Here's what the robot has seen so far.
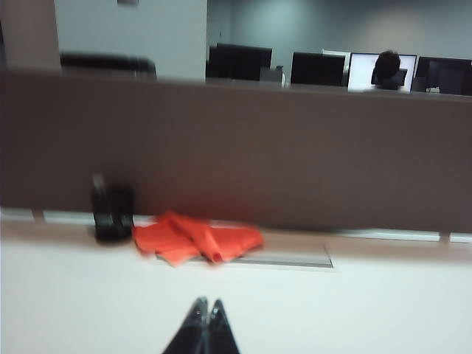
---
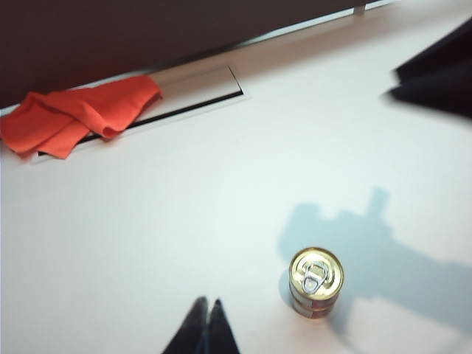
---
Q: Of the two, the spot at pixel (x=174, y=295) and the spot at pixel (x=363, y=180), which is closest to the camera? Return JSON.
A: {"estimate": "spot at pixel (x=174, y=295)"}
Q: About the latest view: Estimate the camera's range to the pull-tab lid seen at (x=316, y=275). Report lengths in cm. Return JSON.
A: {"estimate_cm": 33.8}
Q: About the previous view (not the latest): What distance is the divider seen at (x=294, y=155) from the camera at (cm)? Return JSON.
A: {"estimate_cm": 75.2}
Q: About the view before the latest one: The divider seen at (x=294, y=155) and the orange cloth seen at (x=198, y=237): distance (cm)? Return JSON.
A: {"estimate_cm": 28.1}
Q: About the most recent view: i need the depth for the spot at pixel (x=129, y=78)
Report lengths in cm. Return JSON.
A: {"estimate_cm": 65.2}
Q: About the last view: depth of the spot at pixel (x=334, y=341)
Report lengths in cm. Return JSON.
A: {"estimate_cm": 36.8}
